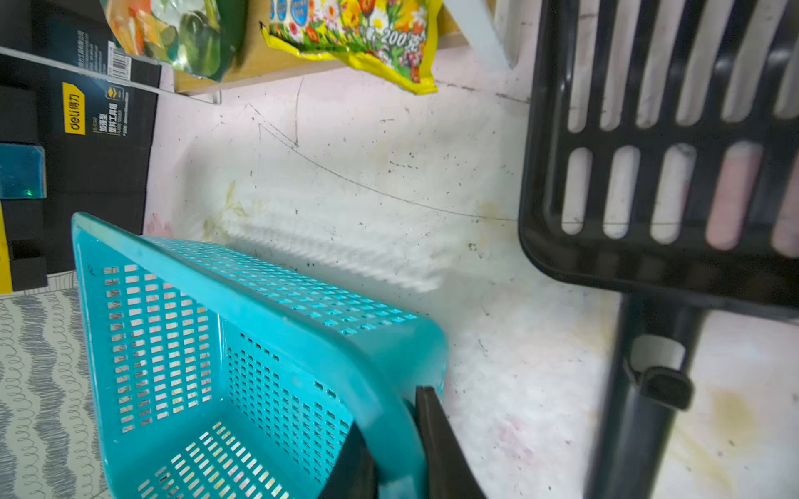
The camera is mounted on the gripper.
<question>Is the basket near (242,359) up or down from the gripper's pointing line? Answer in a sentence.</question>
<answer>You'd move down.</answer>
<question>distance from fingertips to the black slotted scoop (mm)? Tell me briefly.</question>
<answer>Around 109 millimetres, I'd say.</answer>
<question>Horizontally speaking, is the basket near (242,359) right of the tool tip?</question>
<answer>No.</answer>
